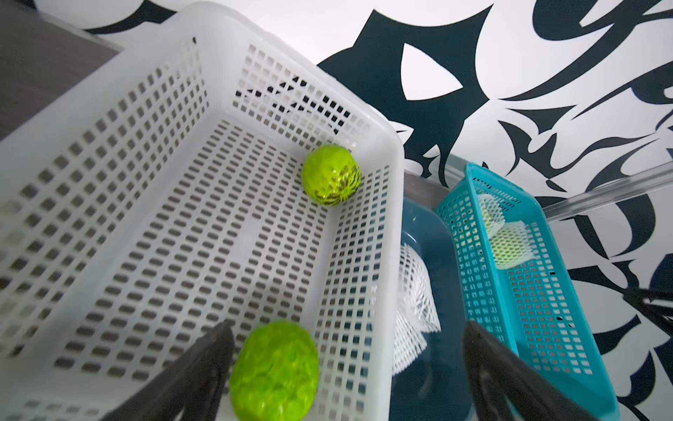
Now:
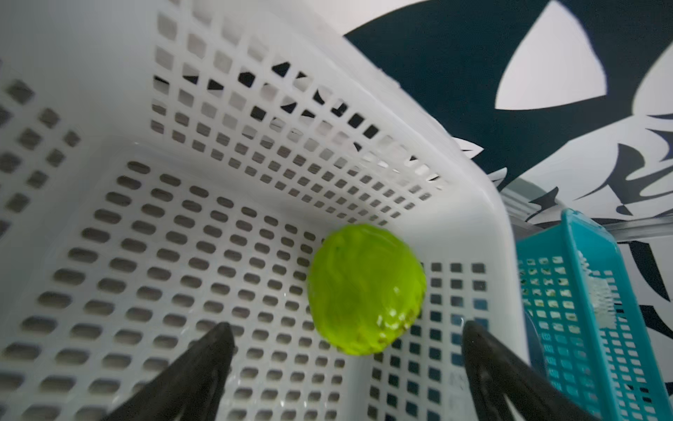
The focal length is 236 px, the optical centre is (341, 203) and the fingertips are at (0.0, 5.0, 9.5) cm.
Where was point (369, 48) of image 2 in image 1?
[332, 71]
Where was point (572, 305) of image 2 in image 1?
[476, 230]
